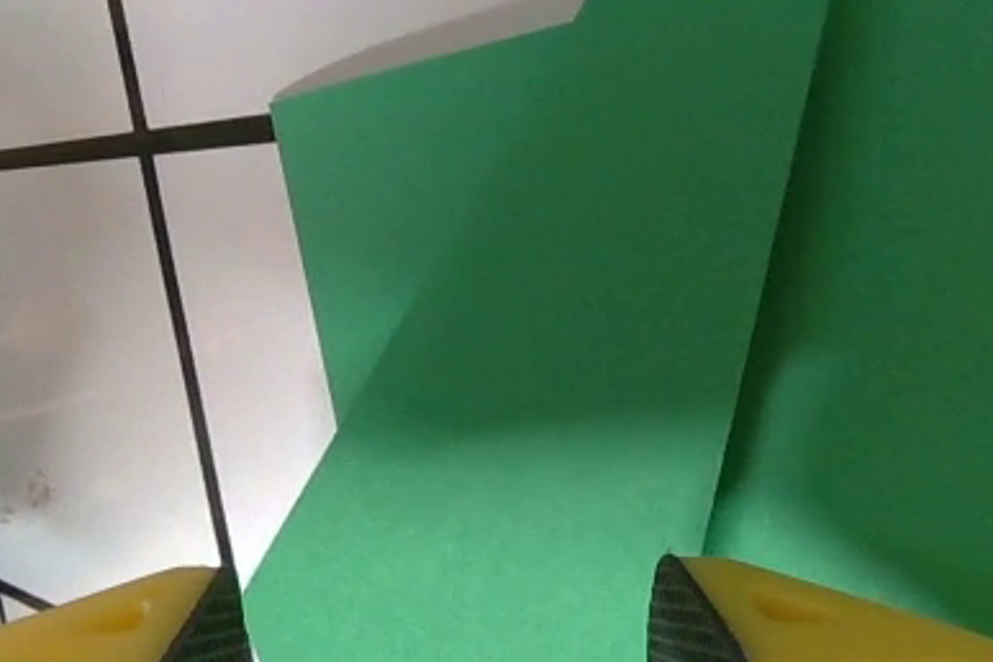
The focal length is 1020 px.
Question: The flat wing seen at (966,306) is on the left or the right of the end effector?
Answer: right

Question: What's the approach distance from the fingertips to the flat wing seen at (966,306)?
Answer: 0.3 in

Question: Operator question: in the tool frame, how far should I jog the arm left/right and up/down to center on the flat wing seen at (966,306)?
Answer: right: 1.7 in / up: 1.1 in

